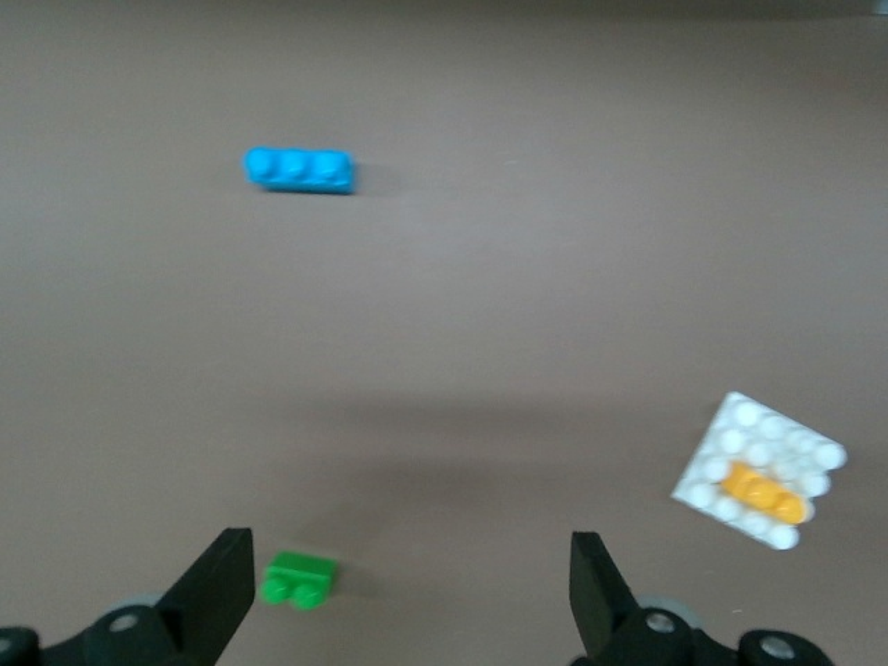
**Give the distance from the end effector fingertips to the blue brick at (282, 169).**
About 43.3 cm.

